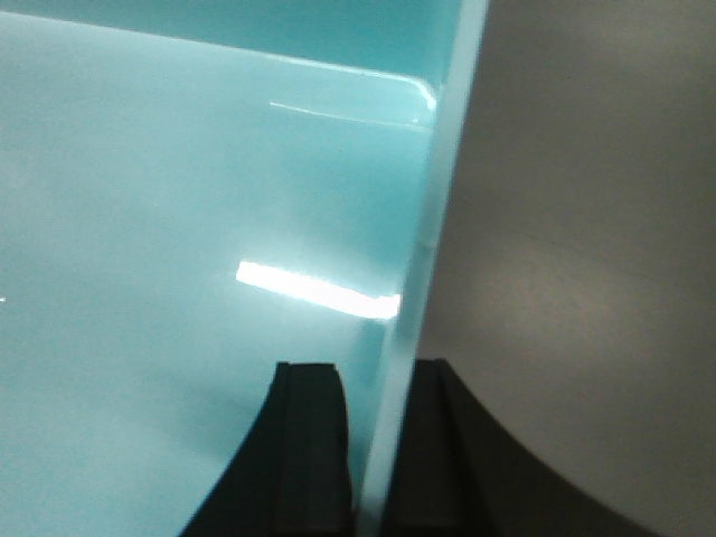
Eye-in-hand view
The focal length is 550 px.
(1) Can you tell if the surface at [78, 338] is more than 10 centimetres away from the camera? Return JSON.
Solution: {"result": true}
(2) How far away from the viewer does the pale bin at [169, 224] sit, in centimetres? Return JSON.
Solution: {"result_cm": 20.2}
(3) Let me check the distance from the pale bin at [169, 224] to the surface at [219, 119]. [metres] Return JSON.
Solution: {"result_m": 0.043}
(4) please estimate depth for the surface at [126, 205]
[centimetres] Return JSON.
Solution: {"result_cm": 20.4}
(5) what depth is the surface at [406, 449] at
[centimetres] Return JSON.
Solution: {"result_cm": 8.5}
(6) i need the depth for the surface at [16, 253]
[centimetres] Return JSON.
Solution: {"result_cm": 21.1}
